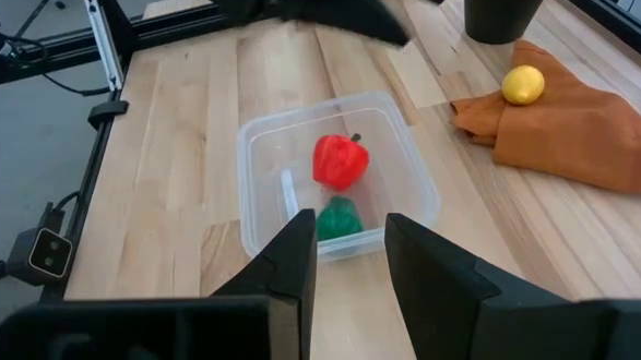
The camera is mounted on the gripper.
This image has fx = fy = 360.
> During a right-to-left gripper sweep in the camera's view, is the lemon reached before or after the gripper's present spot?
before
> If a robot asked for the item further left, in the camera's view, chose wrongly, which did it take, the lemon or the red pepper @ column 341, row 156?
the lemon
